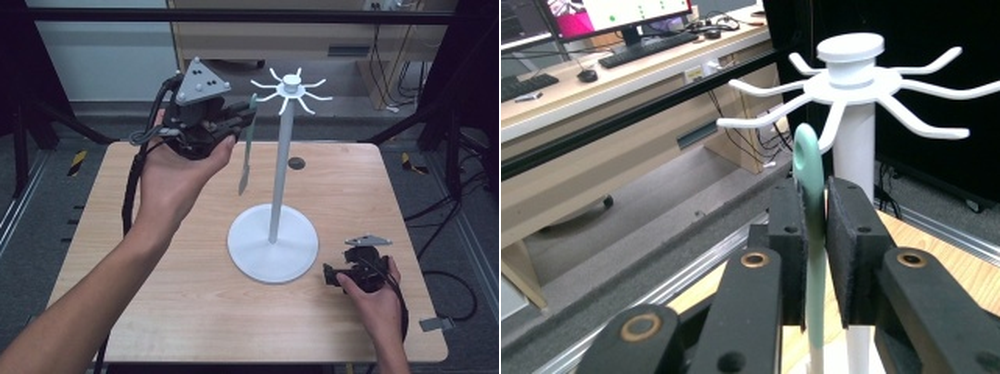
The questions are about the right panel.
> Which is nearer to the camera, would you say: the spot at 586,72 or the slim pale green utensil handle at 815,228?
The slim pale green utensil handle at 815,228.
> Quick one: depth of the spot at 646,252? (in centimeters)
160.5 centimeters.
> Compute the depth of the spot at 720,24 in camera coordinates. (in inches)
66.0 inches.
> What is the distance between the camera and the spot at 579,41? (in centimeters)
163.3 centimeters.
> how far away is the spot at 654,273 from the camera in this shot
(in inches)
58.7 inches.
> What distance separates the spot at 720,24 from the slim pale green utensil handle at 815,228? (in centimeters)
177.0 centimeters.
